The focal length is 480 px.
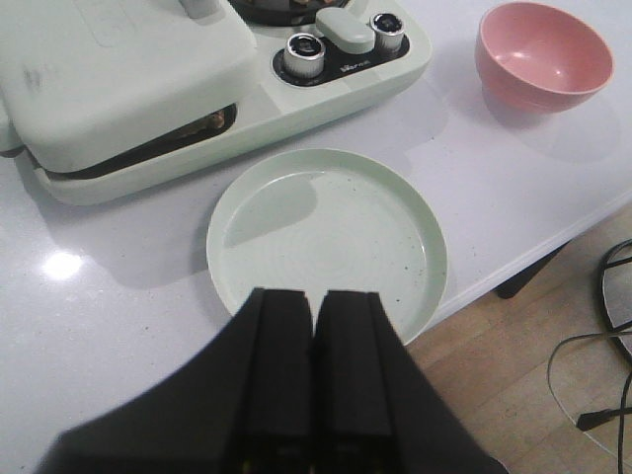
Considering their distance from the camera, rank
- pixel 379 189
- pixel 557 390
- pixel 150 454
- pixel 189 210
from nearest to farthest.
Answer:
pixel 150 454 < pixel 189 210 < pixel 379 189 < pixel 557 390

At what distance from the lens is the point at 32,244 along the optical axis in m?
0.361

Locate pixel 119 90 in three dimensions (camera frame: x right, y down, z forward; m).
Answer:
(-0.124, -0.079, 0.307)

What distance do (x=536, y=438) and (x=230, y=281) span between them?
1053 mm

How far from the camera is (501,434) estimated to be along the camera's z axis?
111.3 centimetres

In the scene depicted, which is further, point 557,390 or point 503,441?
point 557,390

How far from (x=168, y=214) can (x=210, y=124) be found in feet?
0.275

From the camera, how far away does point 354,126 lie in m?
0.467

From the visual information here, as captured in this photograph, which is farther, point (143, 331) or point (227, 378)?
point (143, 331)

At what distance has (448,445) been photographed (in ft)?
0.225

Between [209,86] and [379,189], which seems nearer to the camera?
[209,86]

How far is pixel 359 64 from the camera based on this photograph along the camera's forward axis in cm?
42.5

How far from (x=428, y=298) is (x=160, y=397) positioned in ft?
1.042

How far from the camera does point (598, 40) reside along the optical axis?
49.5 centimetres

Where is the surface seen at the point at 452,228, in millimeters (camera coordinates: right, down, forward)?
(118, 12, 419)

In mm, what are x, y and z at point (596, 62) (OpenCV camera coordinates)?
(283, -154, 493)

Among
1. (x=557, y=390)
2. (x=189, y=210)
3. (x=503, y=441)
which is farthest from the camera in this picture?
(x=557, y=390)

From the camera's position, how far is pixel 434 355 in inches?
46.66

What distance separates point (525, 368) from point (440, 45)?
0.941 m

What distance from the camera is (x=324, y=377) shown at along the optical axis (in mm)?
86

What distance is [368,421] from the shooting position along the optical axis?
0.072m

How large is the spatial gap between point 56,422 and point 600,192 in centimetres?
48.6
